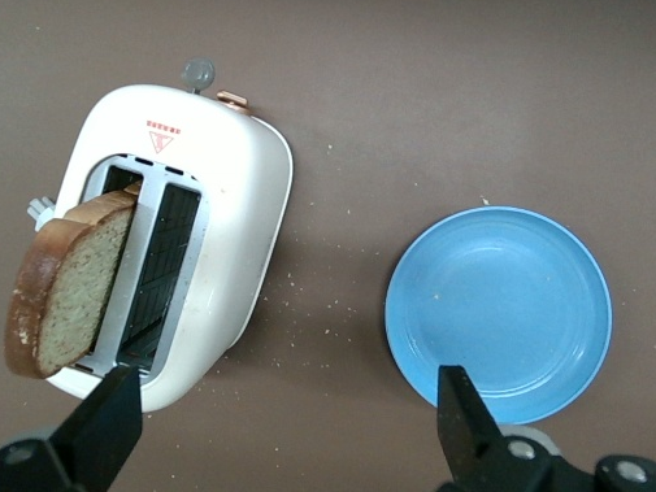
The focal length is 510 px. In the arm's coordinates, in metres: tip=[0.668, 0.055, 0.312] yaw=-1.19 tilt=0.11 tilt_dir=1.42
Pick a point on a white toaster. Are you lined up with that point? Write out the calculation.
White toaster: at (212, 166)
Where the gripper would land: (343, 239)
Gap right in the picture ≈ -0.075 m
Gap up in the picture ≈ 0.070 m
Picture right, in the arm's axes = (cos(yaw), sin(yaw)) = (cos(-1.19), sin(-1.19)) = (0.372, -0.928)
Picture up, in the arm's axes = (-sin(yaw), cos(yaw)) = (0.928, 0.372)
Move = gap right × picture right + gap up × picture up = -0.075 × (0.372, -0.928) + 0.070 × (0.928, 0.372) = (0.037, 0.096) m
Target = tip + move = (0.668, 0.055) + (0.037, 0.096) = (0.705, 0.151) m
Length of the move = √(0.037² + 0.096²) = 0.103 m
Lined up (within 0.02 m)? 0.103 ≥ 0.02, so no
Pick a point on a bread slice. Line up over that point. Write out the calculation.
Bread slice: at (72, 261)
Where the gripper would land: (343, 239)
Gap right in the picture ≈ -0.140 m
Gap up in the picture ≈ 0.018 m (measured parallel to the ground, though from here the point appears below the landing spot)
Picture right, in the arm's axes = (cos(yaw), sin(yaw)) = (cos(-1.19), sin(-1.19)) = (0.372, -0.928)
Picture up, in the arm's axes = (-sin(yaw), cos(yaw)) = (0.928, 0.372)
Move = gap right × picture right + gap up × picture up = -0.140 × (0.372, -0.928) + 0.018 × (0.928, 0.372) = (-0.035, 0.137) m
Target = tip + move = (0.668, 0.055) + (-0.035, 0.137) = (0.633, 0.192) m
Length of the move = √((-0.035)² + 0.137²) = 0.141 m
Lined up to begin with (within 0.02 m)? 0.141 ≥ 0.02, so no
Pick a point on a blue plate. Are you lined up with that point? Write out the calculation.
Blue plate: at (498, 294)
Where the gripper would land: (343, 239)
Gap right in the picture ≈ 0.142 m
Gap up in the picture ≈ -0.051 m
Picture right, in the arm's axes = (cos(yaw), sin(yaw)) = (cos(-1.19), sin(-1.19)) = (0.372, -0.928)
Picture up, in the arm's axes = (-sin(yaw), cos(yaw)) = (0.928, 0.372)
Move = gap right × picture right + gap up × picture up = 0.142 × (0.372, -0.928) + (-0.051) × (0.928, 0.372) = (0.005, -0.151) m
Target = tip + move = (0.668, 0.055) + (0.005, -0.151) = (0.673, -0.096) m
Length of the move = √(0.005² + (-0.151)²) = 0.151 m
Lined up (within 0.02 m)? 0.151 ≥ 0.02, so no
